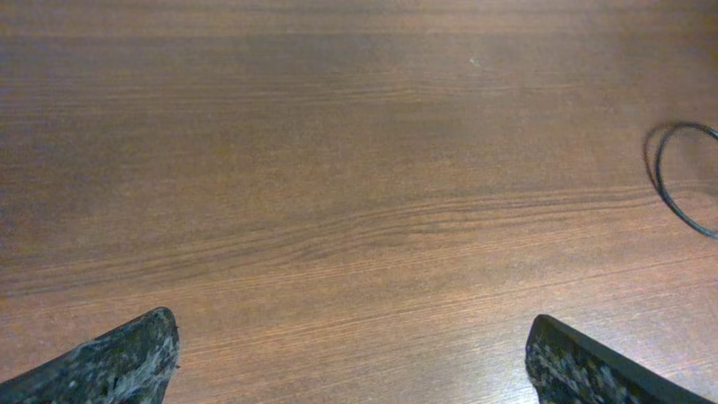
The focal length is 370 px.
I'm trying to tell which is farther from the camera, the spot at pixel (163, 283) or the spot at pixel (622, 346).
The spot at pixel (622, 346).

Say the depth of the spot at pixel (435, 180). Round it.
40 cm.

Depth to the spot at pixel (135, 247), please. Round it.
32 cm.

What is the distance between the camera and the spot at pixel (318, 323)? Round it.
32 cm.

Let me know the depth of the spot at pixel (346, 247). Round it.
36 cm.

